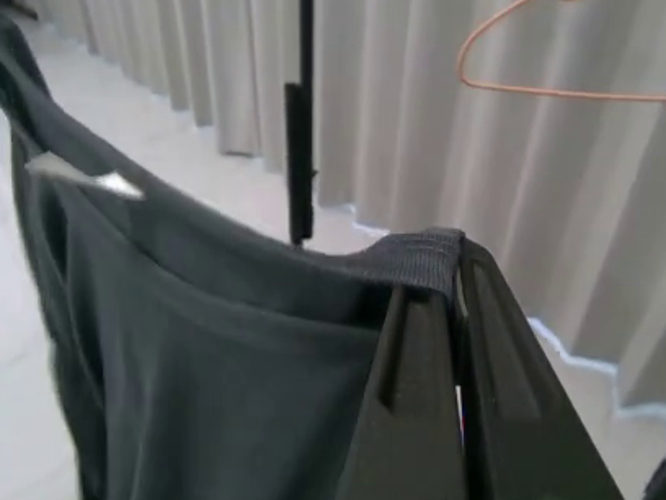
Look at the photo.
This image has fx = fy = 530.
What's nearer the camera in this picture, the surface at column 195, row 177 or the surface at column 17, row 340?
The surface at column 17, row 340.
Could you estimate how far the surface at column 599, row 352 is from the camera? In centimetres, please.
Approximately 129 centimetres.
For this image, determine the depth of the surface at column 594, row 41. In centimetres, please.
Approximately 103 centimetres.
